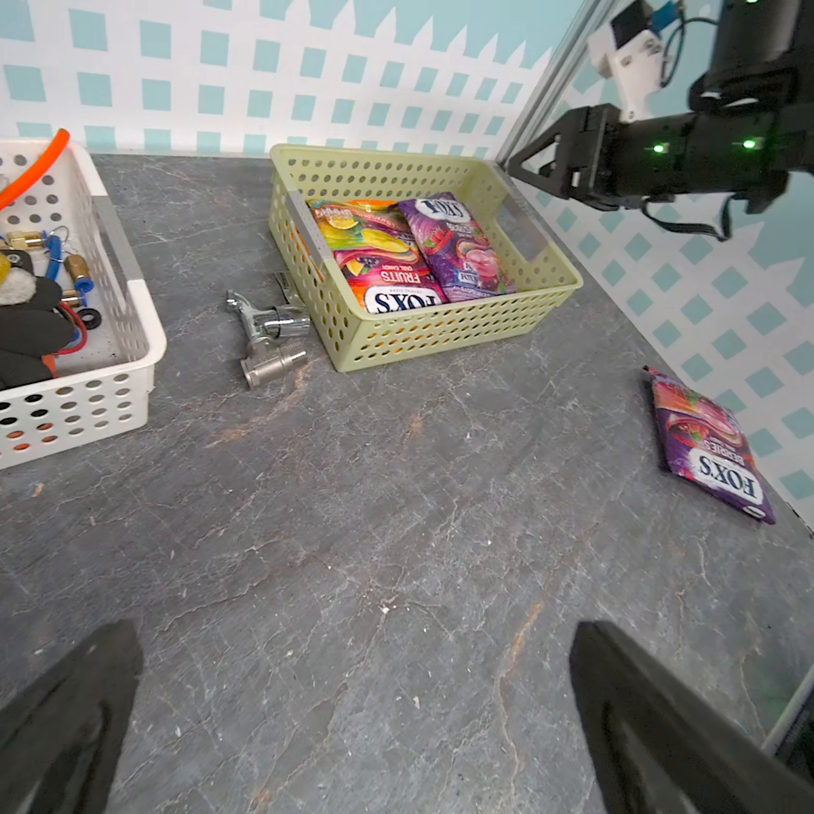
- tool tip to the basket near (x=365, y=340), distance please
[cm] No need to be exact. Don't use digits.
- Thirty centimetres.
